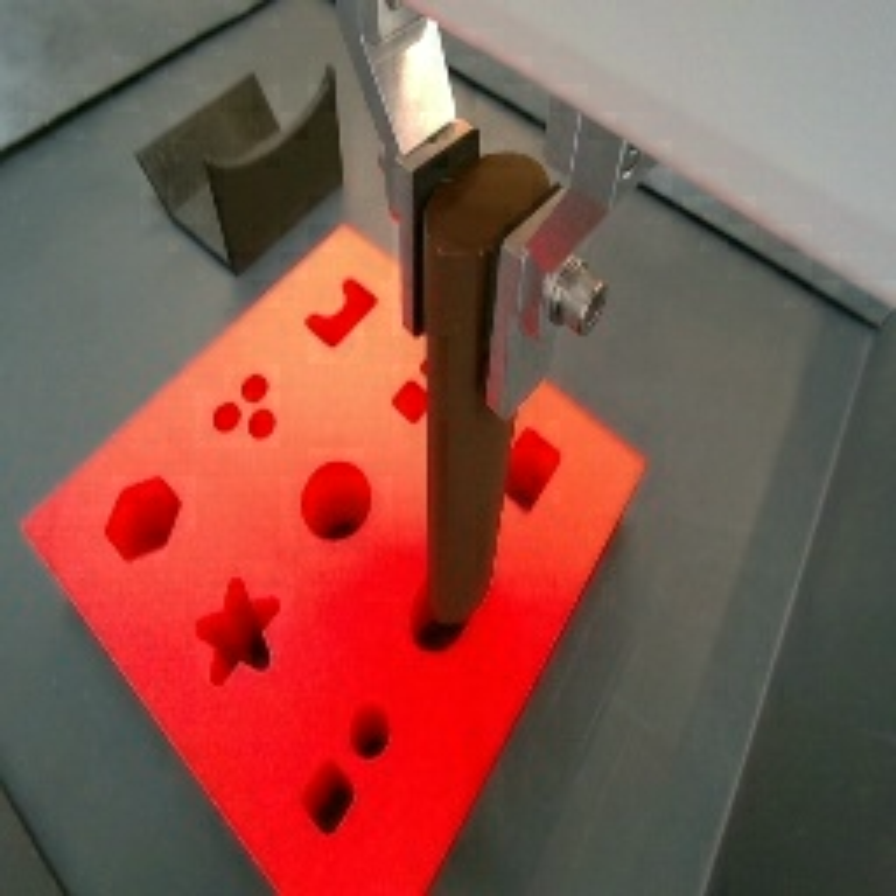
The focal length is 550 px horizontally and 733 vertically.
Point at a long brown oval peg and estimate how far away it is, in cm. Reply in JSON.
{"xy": [467, 218], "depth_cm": 12.3}
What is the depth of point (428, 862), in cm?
21.4
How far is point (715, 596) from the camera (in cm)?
32.1
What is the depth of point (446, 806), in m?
0.22
